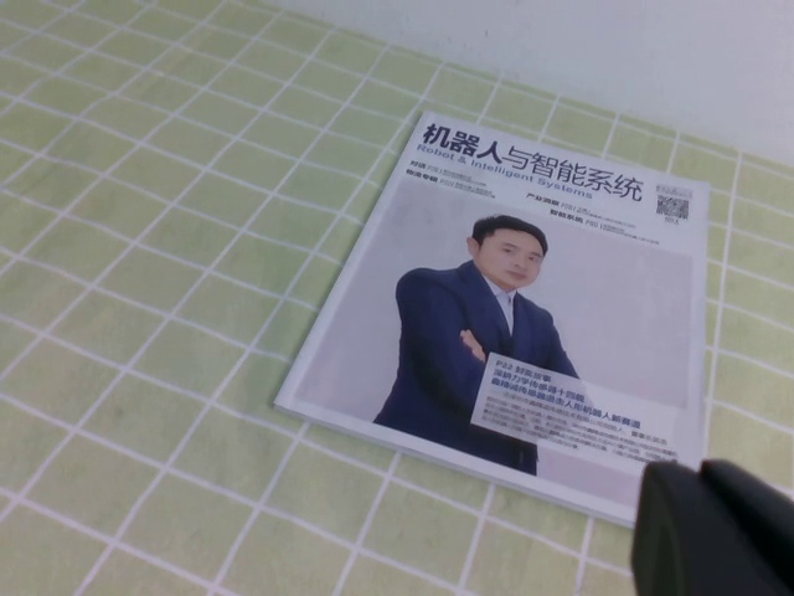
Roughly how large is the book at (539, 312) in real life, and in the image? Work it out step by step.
Actual size ≈ 21.3 cm
Opposite edges: (352, 251), (704, 367)
Apparent size = √((704 − 352)² + (367 − 251)²) = 371 px
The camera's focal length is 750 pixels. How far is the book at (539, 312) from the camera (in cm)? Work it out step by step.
Depth = focal length × actual size / apparent size = 750 × 21.3 / 371 = 43.1 cm
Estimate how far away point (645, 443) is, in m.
0.388
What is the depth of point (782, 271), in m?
0.490
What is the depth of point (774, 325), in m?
0.457
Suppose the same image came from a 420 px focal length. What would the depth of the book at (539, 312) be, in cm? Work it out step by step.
Depth = focal length × actual size / apparent size = 420 × 21.3 / 371 = 24.1 cm
